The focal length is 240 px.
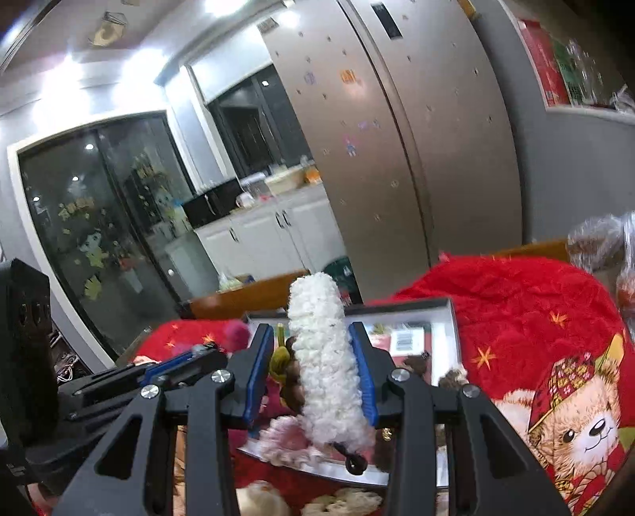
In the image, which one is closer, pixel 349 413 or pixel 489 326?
pixel 349 413

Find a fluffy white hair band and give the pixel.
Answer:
(321, 357)

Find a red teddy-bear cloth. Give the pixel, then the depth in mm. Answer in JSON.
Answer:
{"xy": [516, 301], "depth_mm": 224}

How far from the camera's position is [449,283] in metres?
0.301

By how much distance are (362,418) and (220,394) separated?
0.053 meters

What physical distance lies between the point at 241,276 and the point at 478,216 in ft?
6.049

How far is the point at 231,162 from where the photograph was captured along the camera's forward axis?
2.078 meters

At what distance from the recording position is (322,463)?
15.1cm

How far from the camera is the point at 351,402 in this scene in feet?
0.269

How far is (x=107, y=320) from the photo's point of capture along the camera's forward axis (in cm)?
124.6

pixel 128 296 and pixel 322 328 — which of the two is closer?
pixel 322 328

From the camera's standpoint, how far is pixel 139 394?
0.060 metres

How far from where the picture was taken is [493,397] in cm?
15.7

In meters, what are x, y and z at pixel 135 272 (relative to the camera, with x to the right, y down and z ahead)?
(-1.356, 0.058, 1.539)

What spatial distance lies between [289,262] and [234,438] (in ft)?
5.536

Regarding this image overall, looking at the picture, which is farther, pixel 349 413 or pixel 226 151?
pixel 226 151

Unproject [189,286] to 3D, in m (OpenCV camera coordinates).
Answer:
(-1.112, 0.192, 2.038)

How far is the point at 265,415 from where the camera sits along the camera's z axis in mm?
220

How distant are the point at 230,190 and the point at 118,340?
1.499 metres
